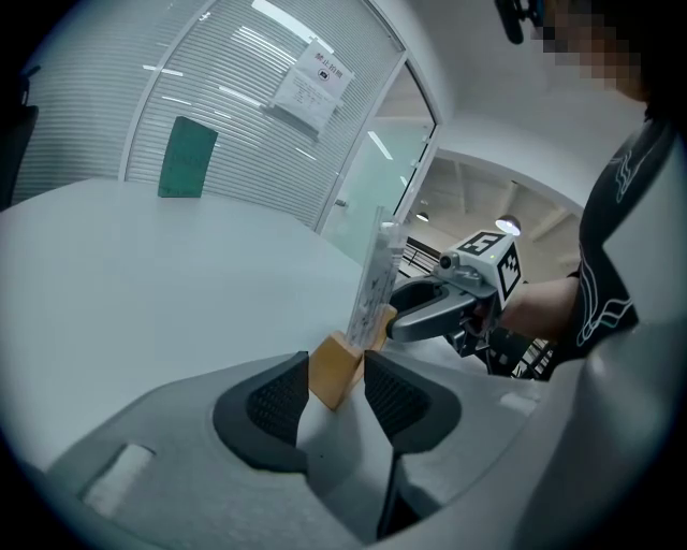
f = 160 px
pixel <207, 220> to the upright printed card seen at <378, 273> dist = 45 cm
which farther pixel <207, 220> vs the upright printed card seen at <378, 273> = Pixel <207, 220>
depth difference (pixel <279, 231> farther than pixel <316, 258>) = 7 cm
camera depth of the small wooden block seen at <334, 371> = 11 cm
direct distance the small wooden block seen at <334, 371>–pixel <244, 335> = 10 cm
